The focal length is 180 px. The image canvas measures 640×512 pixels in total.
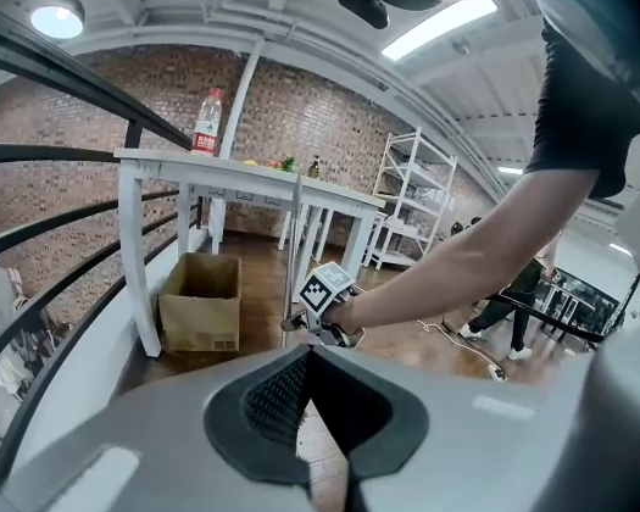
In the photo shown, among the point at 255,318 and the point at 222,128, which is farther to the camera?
the point at 222,128

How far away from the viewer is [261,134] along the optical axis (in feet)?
5.883

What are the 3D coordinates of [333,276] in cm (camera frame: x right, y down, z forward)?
(2.4, 3.6, 32.7)

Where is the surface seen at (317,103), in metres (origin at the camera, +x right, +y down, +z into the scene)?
(-0.003, -1.799, 1.820)

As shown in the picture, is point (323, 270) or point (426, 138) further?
point (426, 138)

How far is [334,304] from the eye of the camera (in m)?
0.325

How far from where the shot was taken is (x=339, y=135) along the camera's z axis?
2038 millimetres

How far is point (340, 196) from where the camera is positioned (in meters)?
0.504

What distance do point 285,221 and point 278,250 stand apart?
1.101 feet

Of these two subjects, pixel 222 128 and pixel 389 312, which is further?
pixel 222 128

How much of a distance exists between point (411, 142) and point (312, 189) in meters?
2.214

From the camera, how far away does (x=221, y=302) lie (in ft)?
1.855

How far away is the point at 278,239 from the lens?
227.3 centimetres

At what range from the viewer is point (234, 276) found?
0.913m

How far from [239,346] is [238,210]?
1697 millimetres

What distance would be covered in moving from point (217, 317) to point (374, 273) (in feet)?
6.089

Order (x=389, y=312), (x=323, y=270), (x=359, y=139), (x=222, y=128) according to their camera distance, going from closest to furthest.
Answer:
1. (x=389, y=312)
2. (x=323, y=270)
3. (x=222, y=128)
4. (x=359, y=139)

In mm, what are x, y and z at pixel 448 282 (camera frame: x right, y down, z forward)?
(172, 34, 221)

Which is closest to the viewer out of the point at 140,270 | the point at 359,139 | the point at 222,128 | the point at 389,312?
the point at 389,312

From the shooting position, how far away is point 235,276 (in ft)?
2.839

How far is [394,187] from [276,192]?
246.4cm

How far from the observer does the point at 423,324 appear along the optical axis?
1280mm

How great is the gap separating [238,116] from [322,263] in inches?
71.75
